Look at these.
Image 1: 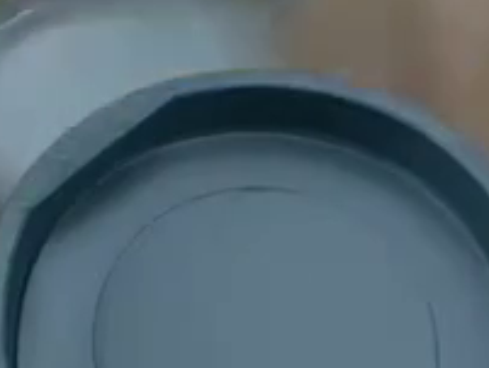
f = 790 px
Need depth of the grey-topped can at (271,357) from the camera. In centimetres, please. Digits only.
8.8
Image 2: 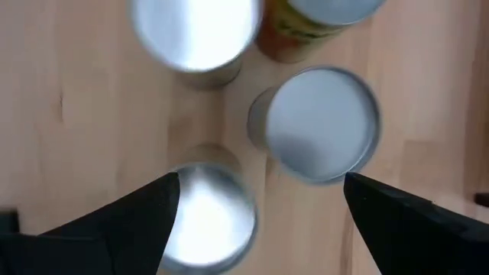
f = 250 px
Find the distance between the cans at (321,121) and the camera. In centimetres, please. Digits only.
14.2
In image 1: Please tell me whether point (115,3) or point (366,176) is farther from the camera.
point (115,3)
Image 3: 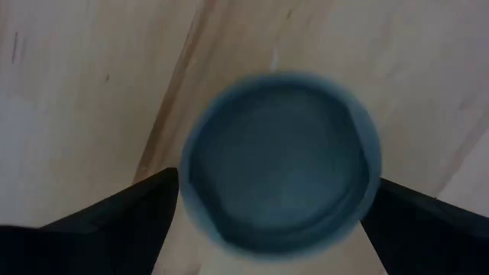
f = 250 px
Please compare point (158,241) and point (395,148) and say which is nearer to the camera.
point (158,241)
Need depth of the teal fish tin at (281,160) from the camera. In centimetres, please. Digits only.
9.0
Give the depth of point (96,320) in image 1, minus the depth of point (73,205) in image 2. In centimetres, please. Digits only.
-13.8
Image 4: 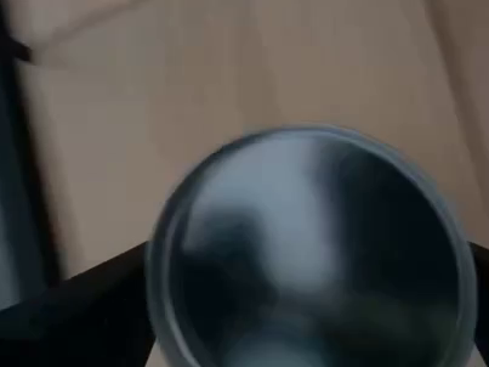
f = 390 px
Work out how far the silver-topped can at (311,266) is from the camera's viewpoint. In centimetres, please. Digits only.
7.6
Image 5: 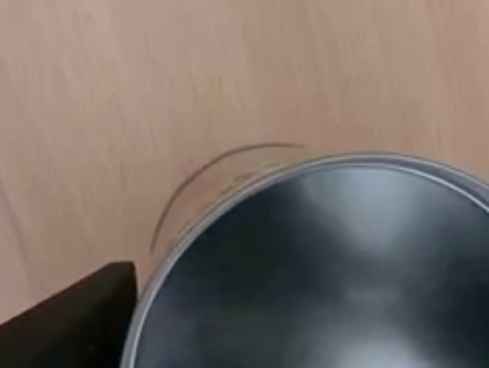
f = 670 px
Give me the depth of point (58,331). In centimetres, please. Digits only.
8.1
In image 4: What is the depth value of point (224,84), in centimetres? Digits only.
17.9
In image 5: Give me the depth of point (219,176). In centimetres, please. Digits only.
18.8
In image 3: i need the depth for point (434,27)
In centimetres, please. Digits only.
10.1
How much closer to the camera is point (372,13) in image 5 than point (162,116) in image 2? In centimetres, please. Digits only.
3.9
